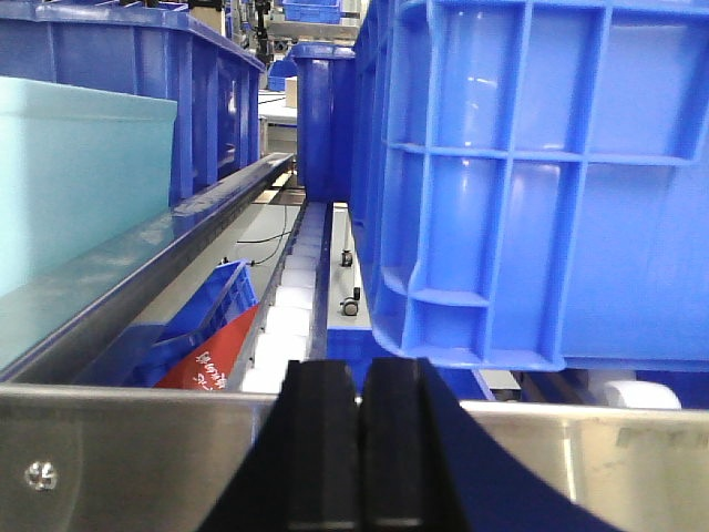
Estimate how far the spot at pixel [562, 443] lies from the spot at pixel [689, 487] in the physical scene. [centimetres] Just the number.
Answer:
5.5
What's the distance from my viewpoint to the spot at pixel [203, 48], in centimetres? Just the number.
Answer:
51.4
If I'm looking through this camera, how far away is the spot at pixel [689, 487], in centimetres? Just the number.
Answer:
18.6
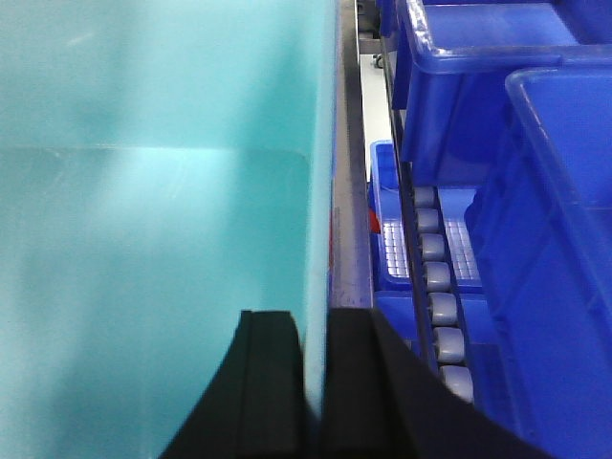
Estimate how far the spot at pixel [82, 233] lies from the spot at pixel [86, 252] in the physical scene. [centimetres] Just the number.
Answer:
0.9
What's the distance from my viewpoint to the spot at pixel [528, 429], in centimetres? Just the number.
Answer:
36.0
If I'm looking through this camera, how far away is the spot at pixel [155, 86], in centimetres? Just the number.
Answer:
21.0
